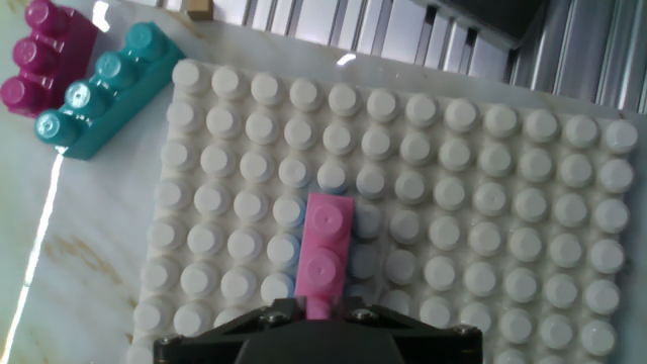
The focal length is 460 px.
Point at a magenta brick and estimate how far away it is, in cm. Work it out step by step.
Location: (45, 53)
Edges: (12, 51), (85, 73)
Span in pixels = √((85 − 12)² + (73 − 51)²) = 76 px
Real span ≈ 6.1 cm
Distance = focal length × real span ÷ span in pixels = 460 × 6.1 ÷ 76 = 36.9 cm
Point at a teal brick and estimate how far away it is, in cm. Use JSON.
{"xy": [106, 91], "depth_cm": 36.9}
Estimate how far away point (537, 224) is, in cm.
36.7
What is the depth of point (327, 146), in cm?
37.0
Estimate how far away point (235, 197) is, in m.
0.372
